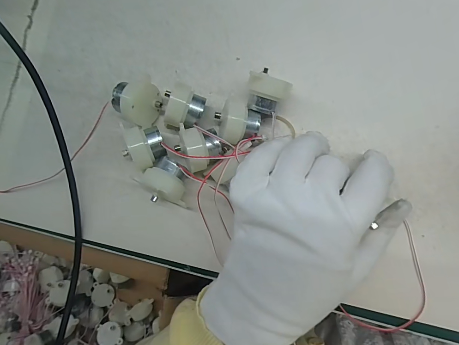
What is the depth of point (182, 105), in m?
0.20
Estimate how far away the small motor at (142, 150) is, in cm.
21.4
